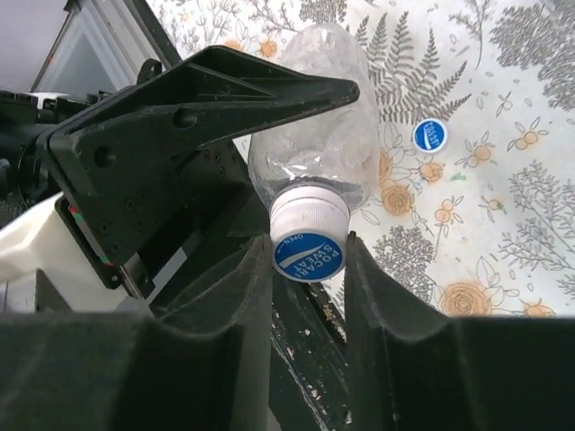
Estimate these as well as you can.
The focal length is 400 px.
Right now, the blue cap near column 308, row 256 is 0.009 m from the gripper tips.
